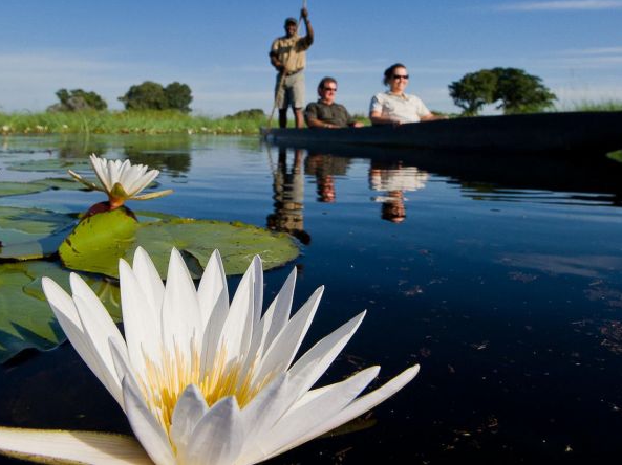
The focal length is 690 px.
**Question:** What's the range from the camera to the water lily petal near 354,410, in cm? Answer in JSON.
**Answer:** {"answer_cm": 21.9}

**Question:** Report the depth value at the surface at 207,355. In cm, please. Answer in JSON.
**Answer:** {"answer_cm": 23.3}

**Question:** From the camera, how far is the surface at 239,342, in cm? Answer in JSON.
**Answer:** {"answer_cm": 23.5}

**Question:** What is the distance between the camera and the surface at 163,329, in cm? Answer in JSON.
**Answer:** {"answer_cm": 23.3}

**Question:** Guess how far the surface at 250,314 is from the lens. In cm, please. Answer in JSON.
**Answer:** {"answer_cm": 23.4}

